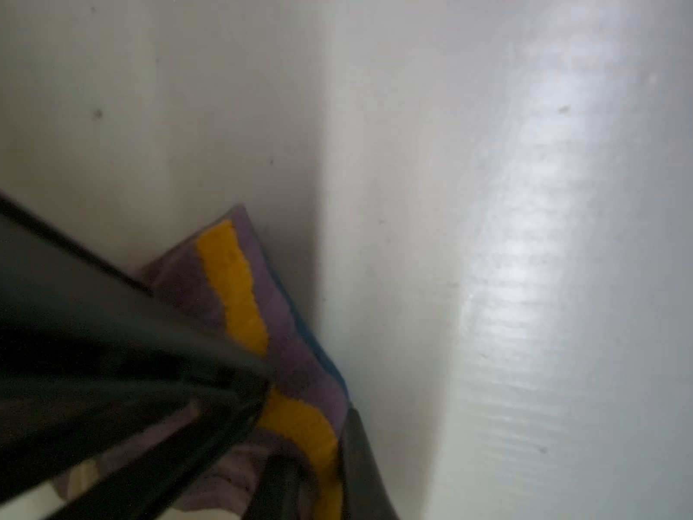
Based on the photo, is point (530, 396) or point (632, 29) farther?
point (530, 396)

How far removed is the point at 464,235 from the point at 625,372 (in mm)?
52

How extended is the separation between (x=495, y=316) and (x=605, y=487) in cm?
5.9

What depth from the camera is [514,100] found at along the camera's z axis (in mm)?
67

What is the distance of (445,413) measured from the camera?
9.2 centimetres

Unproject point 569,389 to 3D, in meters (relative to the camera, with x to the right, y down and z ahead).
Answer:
(0.059, 0.032, 0.083)

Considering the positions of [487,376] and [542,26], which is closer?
[542,26]

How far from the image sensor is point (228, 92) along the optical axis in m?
0.075

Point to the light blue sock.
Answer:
[306, 336]

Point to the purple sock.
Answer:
(293, 360)

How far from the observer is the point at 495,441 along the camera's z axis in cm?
9.2

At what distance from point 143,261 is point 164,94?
5.2 cm

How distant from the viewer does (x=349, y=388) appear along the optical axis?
0.313 feet

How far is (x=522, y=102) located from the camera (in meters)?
0.066

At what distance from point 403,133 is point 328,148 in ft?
0.062

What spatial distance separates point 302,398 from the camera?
79 mm

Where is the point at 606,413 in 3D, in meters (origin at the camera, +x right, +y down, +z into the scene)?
(0.069, 0.038, 0.083)

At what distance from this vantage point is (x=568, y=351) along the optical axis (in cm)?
8.0
